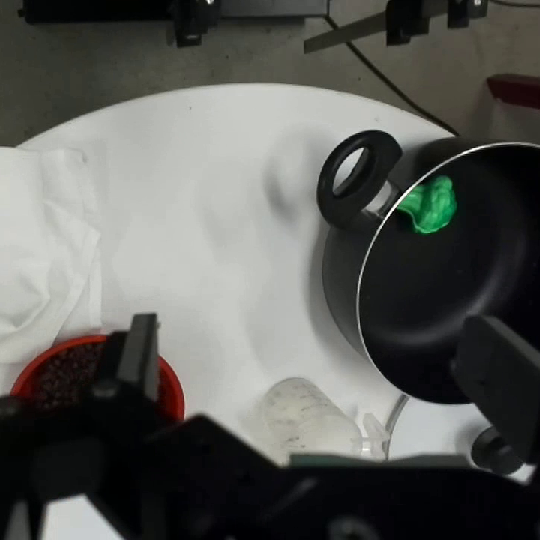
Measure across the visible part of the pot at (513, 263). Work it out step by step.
Actual size ≈ 24.8 cm
Opposite edges: (451, 402), (470, 140)
Apparent size = sqrt((470 - 451)^2 + (402 - 140)^2) = 263 px
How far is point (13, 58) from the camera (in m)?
1.340
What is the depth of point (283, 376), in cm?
61.1
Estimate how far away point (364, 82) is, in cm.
143.0
